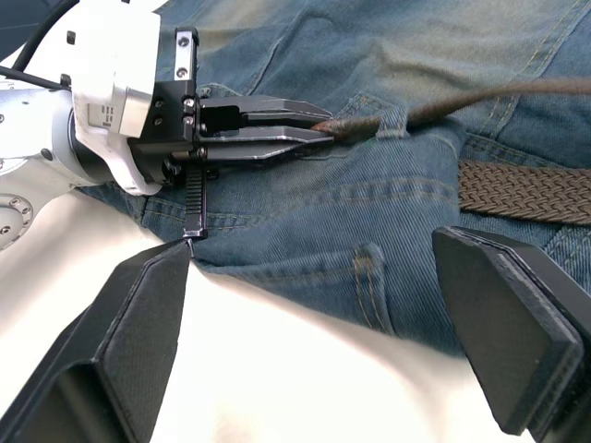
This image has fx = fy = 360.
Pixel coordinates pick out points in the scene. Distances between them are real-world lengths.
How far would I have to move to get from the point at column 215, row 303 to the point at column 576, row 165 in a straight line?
0.19 m
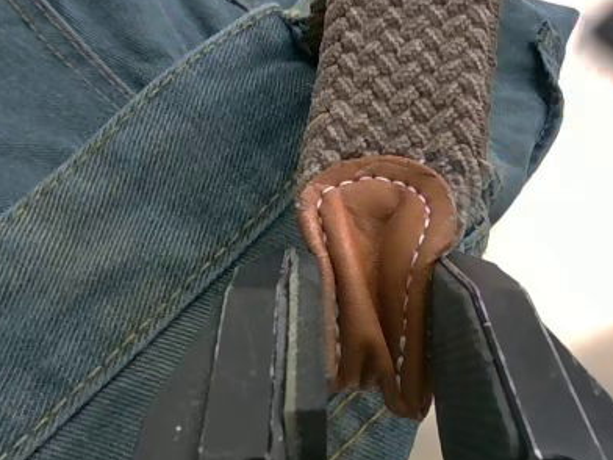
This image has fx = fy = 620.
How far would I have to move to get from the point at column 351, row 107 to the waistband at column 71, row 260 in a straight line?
0.08 m
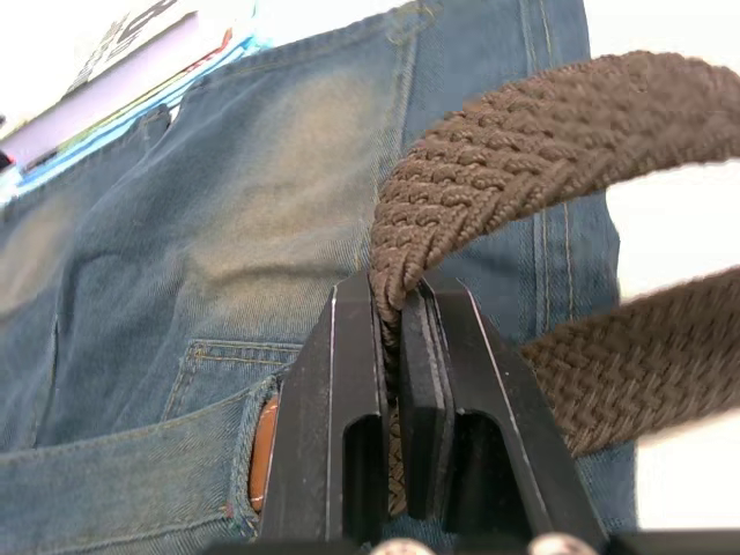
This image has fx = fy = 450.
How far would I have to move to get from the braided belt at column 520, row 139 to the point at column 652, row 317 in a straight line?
0.07 m
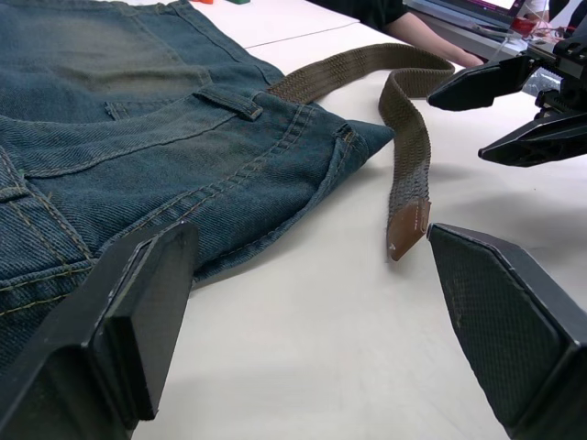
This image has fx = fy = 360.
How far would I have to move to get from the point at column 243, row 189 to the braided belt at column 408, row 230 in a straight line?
0.09 m
